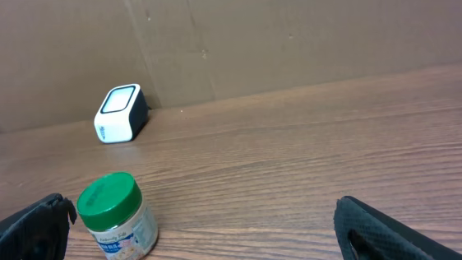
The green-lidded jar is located 206 mm from the end effector's fingertips.
